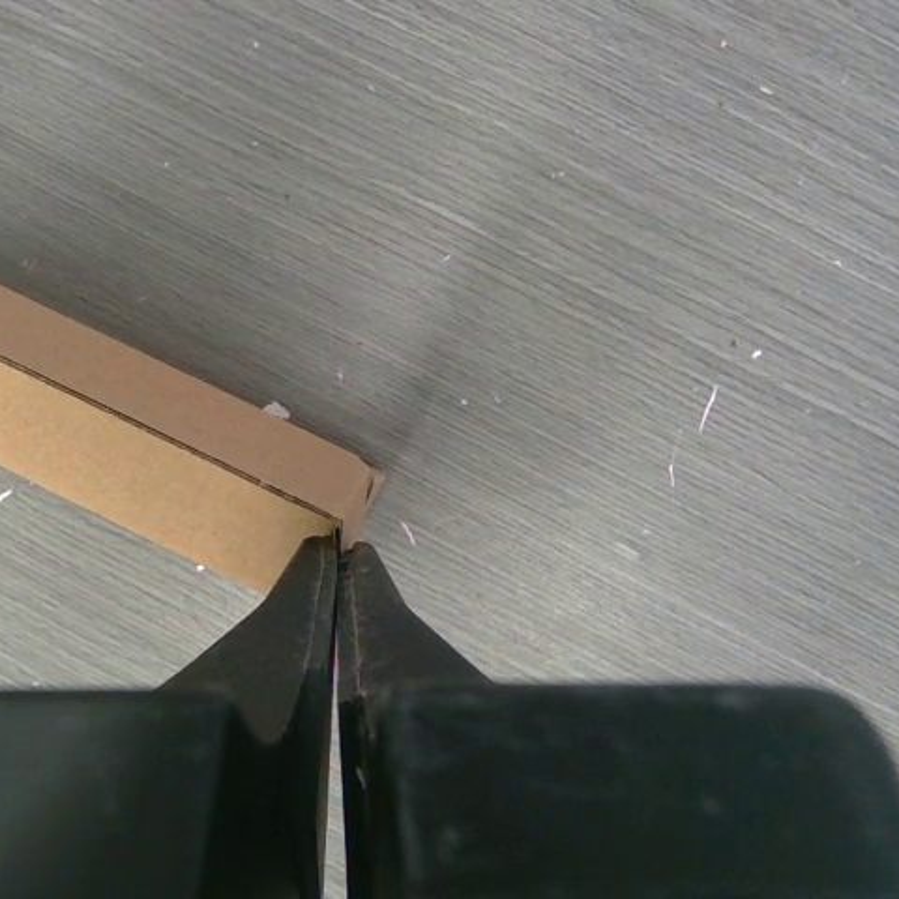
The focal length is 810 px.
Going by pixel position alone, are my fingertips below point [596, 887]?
no

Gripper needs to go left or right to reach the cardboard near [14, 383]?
left

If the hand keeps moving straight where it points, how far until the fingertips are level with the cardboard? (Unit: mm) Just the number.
26

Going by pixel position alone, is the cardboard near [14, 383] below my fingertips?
no

